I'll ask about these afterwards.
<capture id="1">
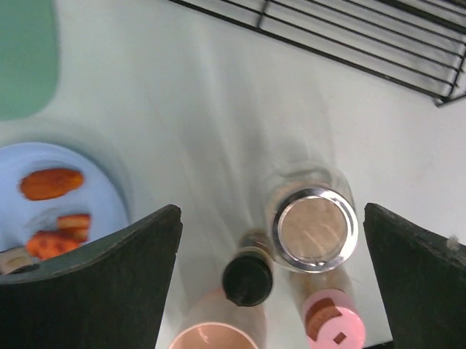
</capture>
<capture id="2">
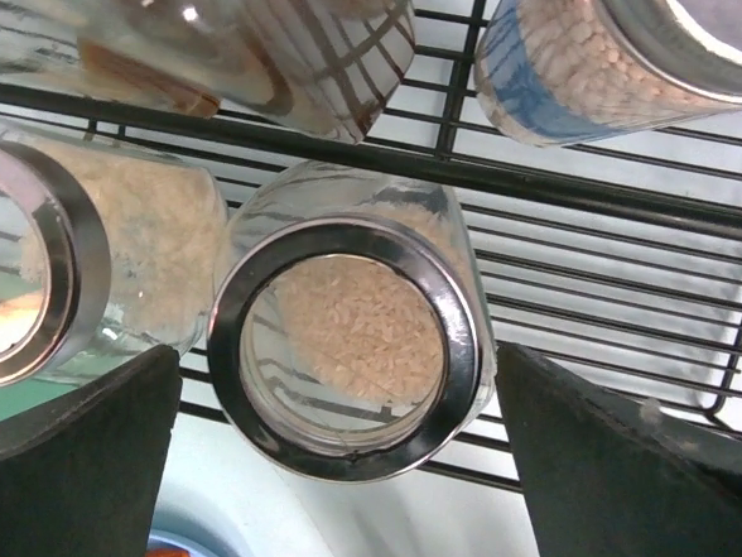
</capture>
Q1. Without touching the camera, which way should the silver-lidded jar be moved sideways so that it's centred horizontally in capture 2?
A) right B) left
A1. A

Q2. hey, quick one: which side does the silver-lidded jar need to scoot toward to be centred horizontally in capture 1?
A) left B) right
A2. A

